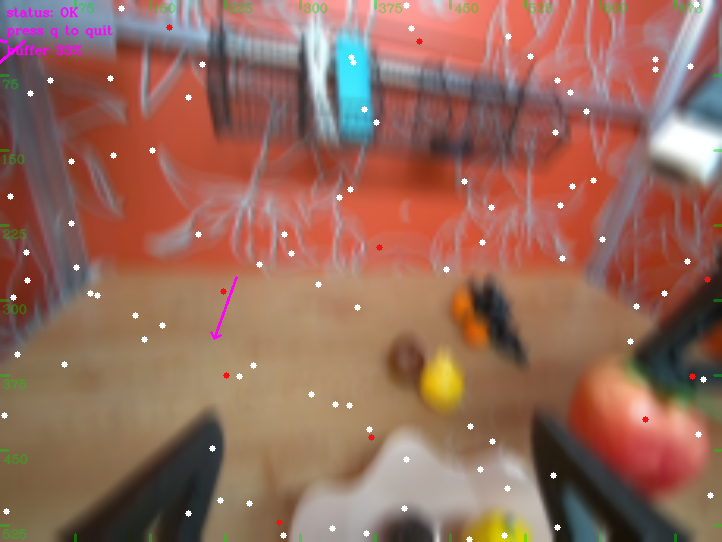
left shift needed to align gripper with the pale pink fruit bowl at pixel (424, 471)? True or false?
false

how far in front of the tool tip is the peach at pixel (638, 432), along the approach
approximately 0.040 m

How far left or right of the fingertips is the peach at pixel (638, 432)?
right by 0.133 m

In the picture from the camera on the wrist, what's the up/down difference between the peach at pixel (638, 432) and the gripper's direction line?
down by 0.059 m

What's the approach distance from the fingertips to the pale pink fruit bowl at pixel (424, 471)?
approximately 0.106 m

